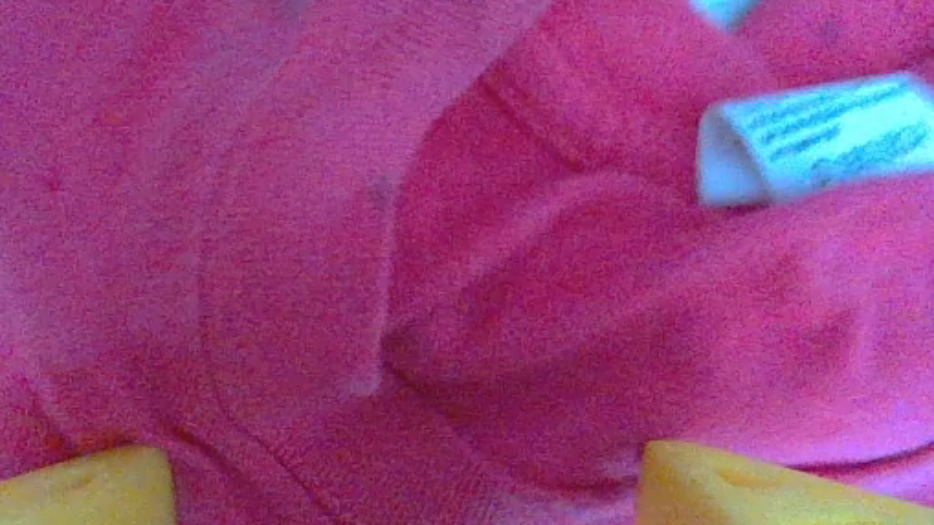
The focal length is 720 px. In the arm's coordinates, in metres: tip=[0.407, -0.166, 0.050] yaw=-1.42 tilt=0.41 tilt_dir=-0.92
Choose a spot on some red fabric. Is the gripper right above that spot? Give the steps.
Red fabric: pixel (272, 160)
Where the gripper would land: (387, 452)
Gap right in the image ≈ -0.013 m
Gap up in the image ≈ 0.040 m
Image right, in the arm's axes = (cos(yaw), sin(yaw)) = (cos(-1.42), sin(-1.42)) = (0.150, -0.989)
Image up, in the arm's axes = (-sin(yaw), cos(yaw)) = (0.989, 0.150)
Move = gap right × image right + gap up × image up = -0.013 × (0.150, -0.989) + 0.040 × (0.989, 0.150) = (0.038, 0.019) m
Goal = tip + move = (0.407, -0.166) + (0.038, 0.019) = (0.445, -0.147) m
Distance to move = √(0.038² + 0.019²) = 0.042 m
Lined up (within 0.02 m)? 0.042 ≥ 0.02, so no
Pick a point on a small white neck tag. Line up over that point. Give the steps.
Small white neck tag: pixel (799, 142)
Where the gripper would land: (387, 452)
Gap right in the image ≈ 0.061 m
Gap up in the image ≈ 0.040 m
Image right, in the arm's axes = (cos(yaw), sin(yaw)) = (cos(-1.42), sin(-1.42)) = (0.150, -0.989)
Image up, in the arm's axes = (-sin(yaw), cos(yaw)) = (0.989, 0.150)
Move = gap right × image right + gap up × image up = 0.061 × (0.150, -0.989) + 0.040 × (0.989, 0.150) = (0.049, -0.054) m
Goal = tip + move = (0.407, -0.166) + (0.049, -0.054) = (0.456, -0.220) m
Distance to move = √(0.049² + (-0.054)²) = 0.073 m
Lined up already (within 0.02 m)? 0.073 ≥ 0.02, so no
